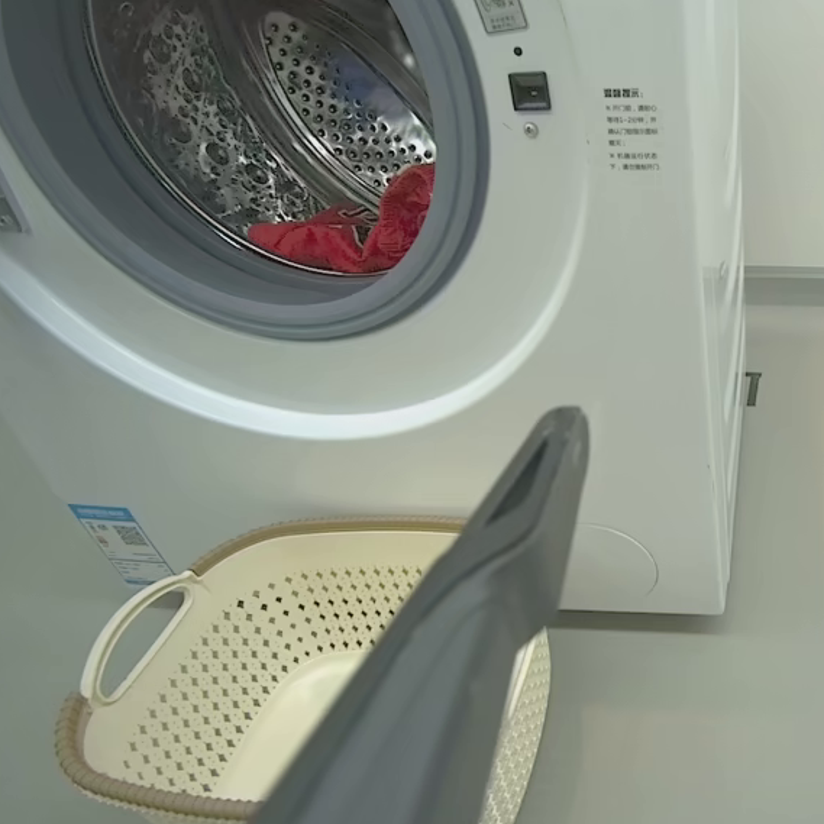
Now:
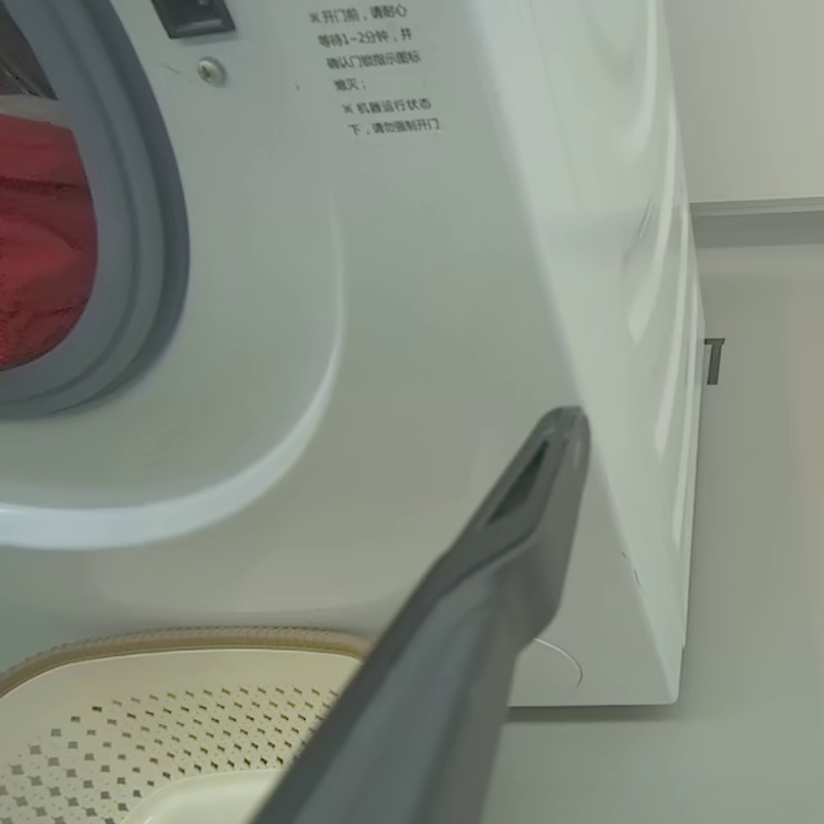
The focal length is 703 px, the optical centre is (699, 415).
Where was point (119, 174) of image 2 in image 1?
[452, 182]
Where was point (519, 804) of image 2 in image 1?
[598, 686]
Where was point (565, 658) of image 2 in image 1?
[646, 557]
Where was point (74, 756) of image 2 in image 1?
[263, 617]
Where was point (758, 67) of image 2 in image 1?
[805, 160]
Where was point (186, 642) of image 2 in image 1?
[373, 526]
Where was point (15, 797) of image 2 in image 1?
[222, 636]
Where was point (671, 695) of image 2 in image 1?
[720, 609]
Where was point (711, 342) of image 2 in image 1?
[751, 375]
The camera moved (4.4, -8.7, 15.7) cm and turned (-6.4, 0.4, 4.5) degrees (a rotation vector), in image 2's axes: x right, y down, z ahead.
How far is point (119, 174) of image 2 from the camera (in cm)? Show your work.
Match in image 1: (452, 182)
Lens distortion: too large to triangulate
Estimated depth: about 24.4 cm
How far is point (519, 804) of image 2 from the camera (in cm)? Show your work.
Match in image 1: (598, 686)
Lens distortion: small
Corrected for the turn = (598, 686) rotated by (6.4, -0.4, -4.5) degrees = (615, 606)
Disparity in y = 606 - 804 = -198 px
Pixels from centre = 606 - 415 = 191 px
Depth = (focal length * move down - pixels from centre * move ahead) / disparity = (703 * (-8.7) - 191 * 15.7) / (-198) = (-6116.1 - 2998.7) / (-198) = -9114.8 / (-198) = 46.0 cm
